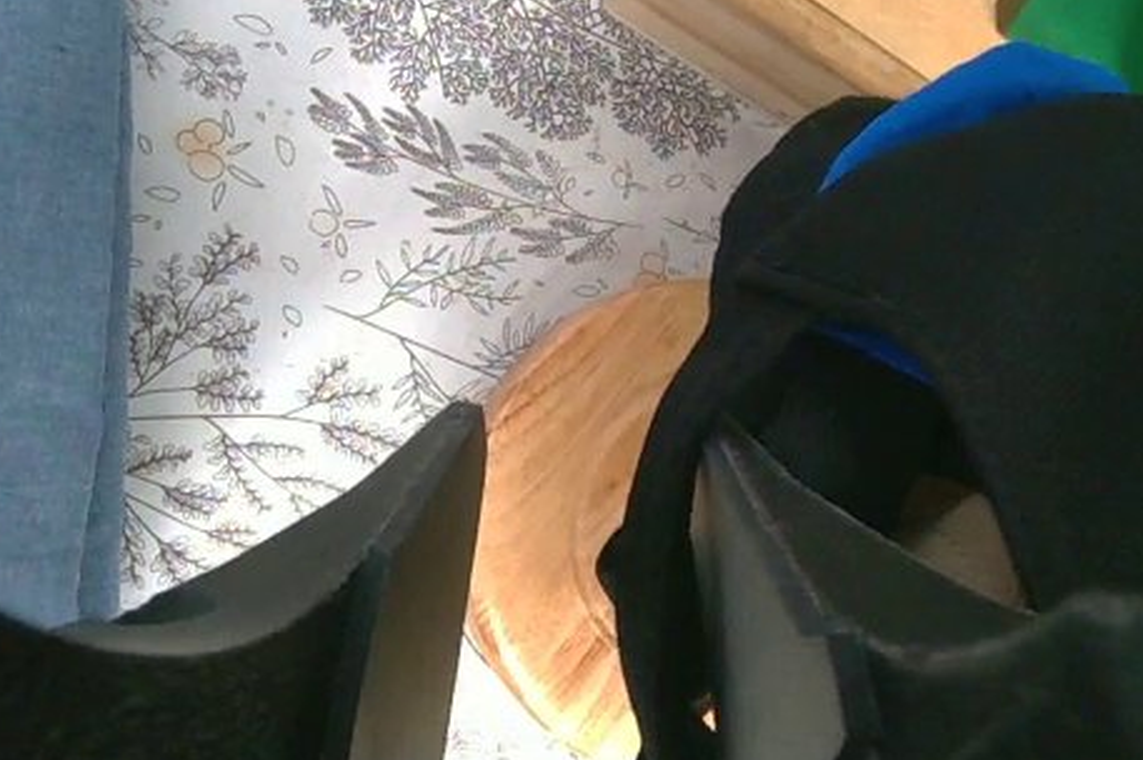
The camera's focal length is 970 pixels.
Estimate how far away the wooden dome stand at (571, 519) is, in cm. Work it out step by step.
True size ≈ 12.6 cm
Edge pixels: (539, 721), (607, 301)
Size in the image = √((607 - 539)² + (721 - 301)²) = 425 px
Distance = focal length · true size / size in the image = 970 · 12.6 / 425 = 28.8 cm
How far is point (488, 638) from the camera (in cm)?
28.1
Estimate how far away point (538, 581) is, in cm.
28.5
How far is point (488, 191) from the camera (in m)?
0.31
